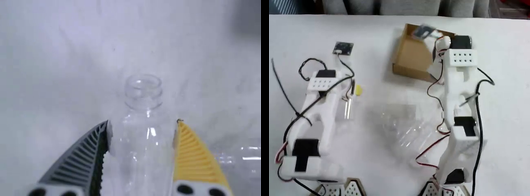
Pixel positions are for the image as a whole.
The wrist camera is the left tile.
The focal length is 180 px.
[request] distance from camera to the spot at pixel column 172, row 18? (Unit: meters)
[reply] 0.158 meters.
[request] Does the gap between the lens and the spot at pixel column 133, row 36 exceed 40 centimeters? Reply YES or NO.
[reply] NO.
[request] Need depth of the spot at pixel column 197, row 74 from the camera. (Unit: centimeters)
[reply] 16.4 centimeters.
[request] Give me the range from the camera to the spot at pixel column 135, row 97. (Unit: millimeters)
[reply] 157 millimeters.
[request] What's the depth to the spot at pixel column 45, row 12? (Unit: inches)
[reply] 6.3 inches.
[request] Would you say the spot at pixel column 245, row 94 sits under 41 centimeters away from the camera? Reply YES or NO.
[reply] YES.
